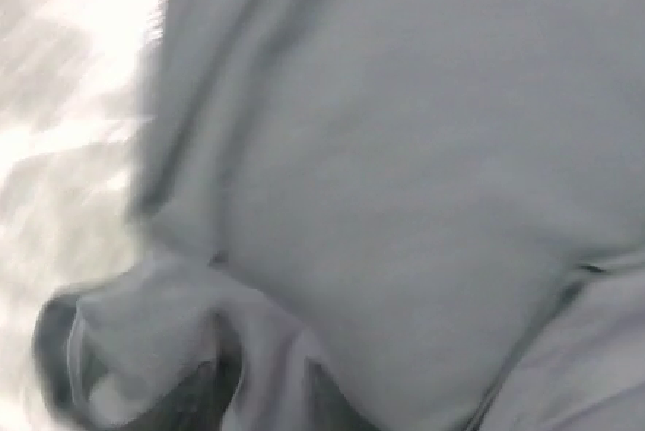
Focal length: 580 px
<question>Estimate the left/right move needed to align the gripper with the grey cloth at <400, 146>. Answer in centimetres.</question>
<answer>right: 5.1 centimeters</answer>
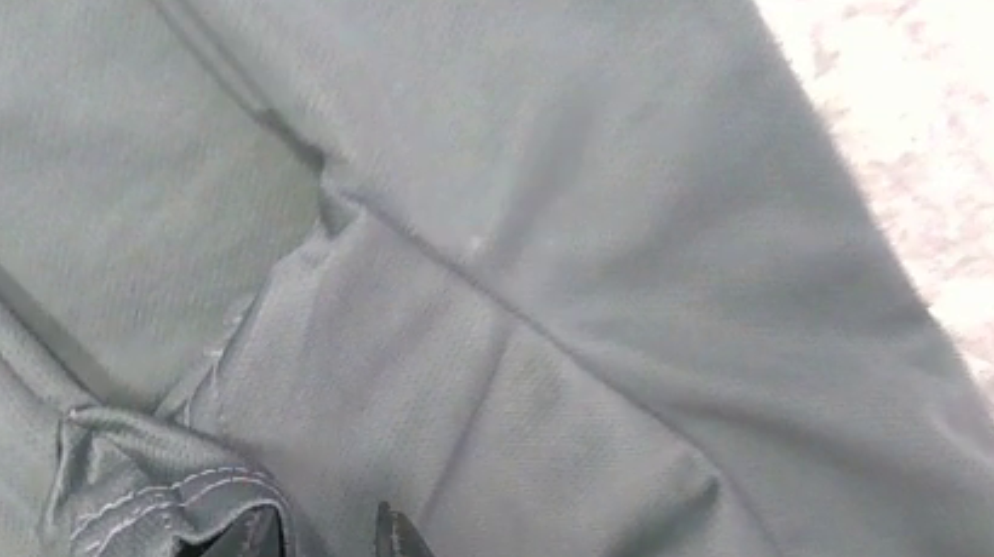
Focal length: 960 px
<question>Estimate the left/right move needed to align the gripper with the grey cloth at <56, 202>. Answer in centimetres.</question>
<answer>left: 5.2 centimeters</answer>
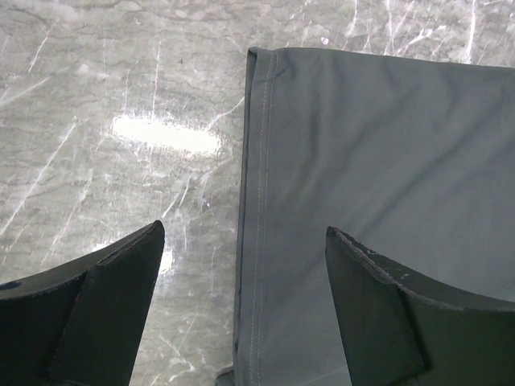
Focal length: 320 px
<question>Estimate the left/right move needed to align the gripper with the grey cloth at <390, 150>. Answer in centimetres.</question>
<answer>right: 13.1 centimeters</answer>
